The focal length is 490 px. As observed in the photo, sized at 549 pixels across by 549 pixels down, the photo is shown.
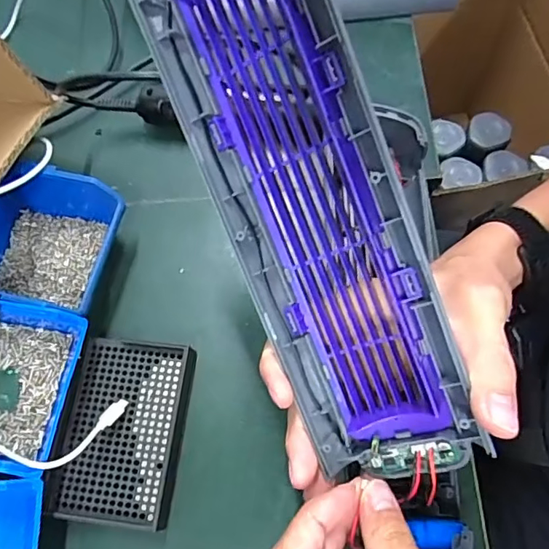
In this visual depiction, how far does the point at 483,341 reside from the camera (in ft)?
0.724

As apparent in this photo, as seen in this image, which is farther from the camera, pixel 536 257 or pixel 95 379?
pixel 95 379

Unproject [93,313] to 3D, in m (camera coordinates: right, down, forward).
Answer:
(-0.155, 0.034, 0.413)

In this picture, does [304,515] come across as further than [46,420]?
No

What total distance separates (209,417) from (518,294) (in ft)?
0.782

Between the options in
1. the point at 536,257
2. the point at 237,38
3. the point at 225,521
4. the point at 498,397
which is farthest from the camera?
the point at 225,521

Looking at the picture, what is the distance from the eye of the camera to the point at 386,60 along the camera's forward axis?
0.507 metres

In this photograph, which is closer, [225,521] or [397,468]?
[397,468]

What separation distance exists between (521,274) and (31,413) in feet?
1.188

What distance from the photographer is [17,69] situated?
0.374 metres

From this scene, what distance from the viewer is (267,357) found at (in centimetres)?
24.9

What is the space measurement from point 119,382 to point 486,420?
27.2cm

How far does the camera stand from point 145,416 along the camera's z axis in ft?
1.191

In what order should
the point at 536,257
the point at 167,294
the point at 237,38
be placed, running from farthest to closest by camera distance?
the point at 167,294 > the point at 536,257 > the point at 237,38

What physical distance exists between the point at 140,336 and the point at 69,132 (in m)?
0.228

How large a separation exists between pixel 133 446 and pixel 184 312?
0.374ft

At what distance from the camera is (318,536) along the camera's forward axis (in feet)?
0.702

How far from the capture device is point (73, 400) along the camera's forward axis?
1.210ft

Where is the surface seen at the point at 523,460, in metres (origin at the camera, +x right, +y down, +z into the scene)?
(0.232, 0.175, 0.448)

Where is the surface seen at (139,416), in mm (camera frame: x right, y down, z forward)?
(-103, 109, 363)

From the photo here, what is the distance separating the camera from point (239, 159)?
0.249 m

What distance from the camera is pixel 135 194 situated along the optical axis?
1.522 feet

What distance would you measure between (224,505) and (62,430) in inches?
5.29
